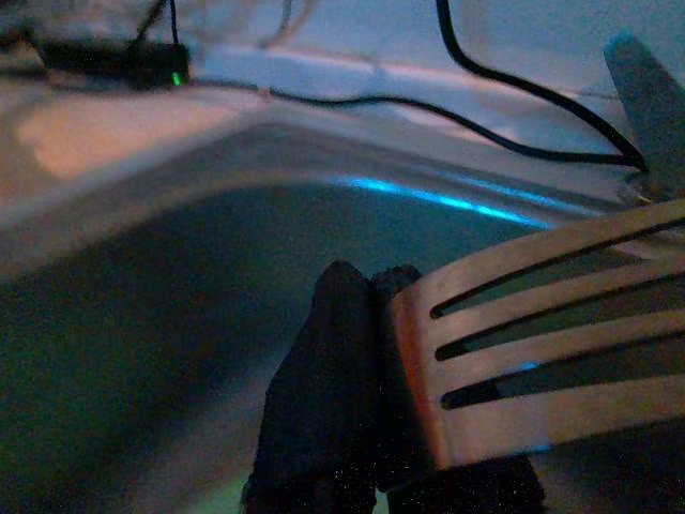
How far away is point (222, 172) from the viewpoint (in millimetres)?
248

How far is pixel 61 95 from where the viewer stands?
0.348 m

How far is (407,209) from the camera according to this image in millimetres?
243

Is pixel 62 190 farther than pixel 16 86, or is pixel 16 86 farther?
pixel 16 86

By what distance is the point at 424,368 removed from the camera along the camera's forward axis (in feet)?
0.209

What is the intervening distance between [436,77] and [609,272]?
10.39 inches

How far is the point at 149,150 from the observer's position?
259 millimetres

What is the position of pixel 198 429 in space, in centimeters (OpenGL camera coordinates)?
(-9.6, -11.8, -28.3)

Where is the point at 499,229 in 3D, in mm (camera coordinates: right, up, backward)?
(82, 12, -223)

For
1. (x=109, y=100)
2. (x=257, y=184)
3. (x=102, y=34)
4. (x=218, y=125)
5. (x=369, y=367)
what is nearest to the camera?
(x=369, y=367)

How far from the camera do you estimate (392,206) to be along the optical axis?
0.246 m

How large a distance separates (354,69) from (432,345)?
0.302 m

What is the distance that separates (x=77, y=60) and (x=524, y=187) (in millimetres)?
402

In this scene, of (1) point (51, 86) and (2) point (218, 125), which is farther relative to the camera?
(1) point (51, 86)

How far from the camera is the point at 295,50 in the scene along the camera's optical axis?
347 millimetres

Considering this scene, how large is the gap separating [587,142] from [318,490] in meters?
0.270

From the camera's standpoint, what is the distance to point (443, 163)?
0.255 metres

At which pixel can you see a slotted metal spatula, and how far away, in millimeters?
[535, 354], 59 millimeters
